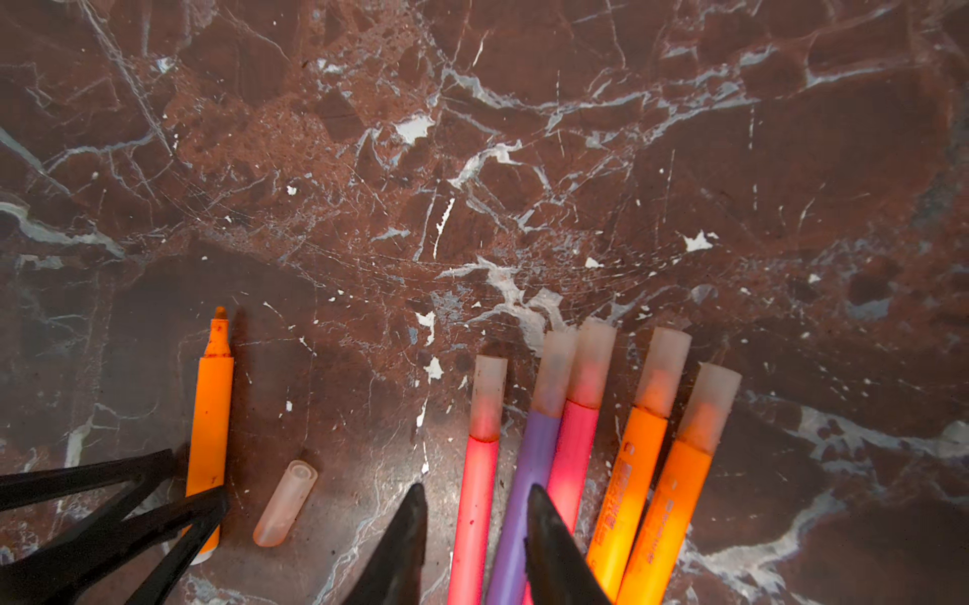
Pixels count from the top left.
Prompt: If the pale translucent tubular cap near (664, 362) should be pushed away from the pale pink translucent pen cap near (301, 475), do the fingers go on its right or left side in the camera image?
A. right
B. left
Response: B

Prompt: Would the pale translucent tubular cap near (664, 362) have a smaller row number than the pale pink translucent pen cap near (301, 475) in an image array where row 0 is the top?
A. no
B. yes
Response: B

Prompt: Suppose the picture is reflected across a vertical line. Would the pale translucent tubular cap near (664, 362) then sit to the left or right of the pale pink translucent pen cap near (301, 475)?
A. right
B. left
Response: B

